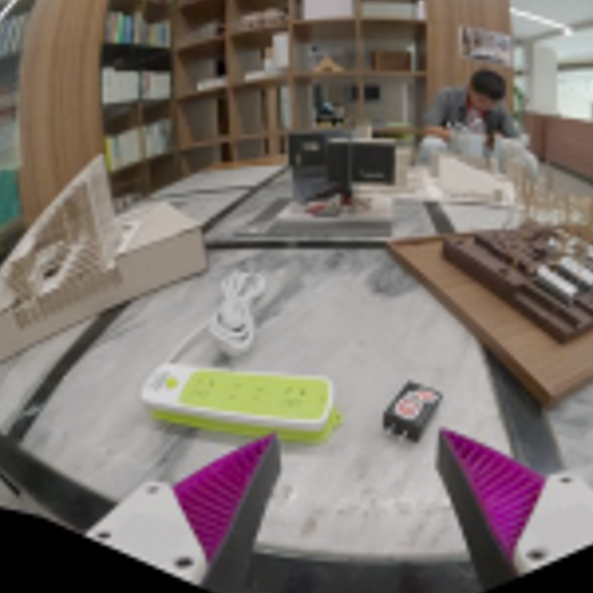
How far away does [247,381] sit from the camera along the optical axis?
33.2 centimetres

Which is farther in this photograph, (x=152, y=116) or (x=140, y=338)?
(x=152, y=116)

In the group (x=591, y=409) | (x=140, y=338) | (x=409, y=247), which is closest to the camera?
(x=591, y=409)

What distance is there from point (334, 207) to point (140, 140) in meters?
2.25

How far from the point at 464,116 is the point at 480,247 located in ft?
5.72

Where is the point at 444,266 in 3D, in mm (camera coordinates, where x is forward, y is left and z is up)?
(556, -253, 53)

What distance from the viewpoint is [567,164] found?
4774mm

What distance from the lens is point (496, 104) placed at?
168.8cm

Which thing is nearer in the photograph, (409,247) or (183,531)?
(183,531)

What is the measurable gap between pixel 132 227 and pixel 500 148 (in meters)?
1.64

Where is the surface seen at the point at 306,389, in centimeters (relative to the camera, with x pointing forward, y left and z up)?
(31.6, -0.8, -8.6)

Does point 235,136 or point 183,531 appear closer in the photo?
point 183,531

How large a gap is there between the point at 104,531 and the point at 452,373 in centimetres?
36.1

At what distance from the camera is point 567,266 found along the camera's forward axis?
1.396ft

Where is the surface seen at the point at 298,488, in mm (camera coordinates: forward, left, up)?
(255, 3, -157)

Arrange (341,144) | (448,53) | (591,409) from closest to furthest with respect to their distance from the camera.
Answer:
(591,409)
(341,144)
(448,53)

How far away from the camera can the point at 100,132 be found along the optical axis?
185.4 centimetres

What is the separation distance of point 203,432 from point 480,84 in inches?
84.33

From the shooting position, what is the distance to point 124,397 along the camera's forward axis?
36.6 centimetres

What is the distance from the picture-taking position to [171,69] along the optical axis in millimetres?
2606

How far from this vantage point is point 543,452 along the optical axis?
23.1cm

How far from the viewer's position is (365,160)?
0.73 m

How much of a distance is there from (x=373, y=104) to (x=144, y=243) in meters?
6.00
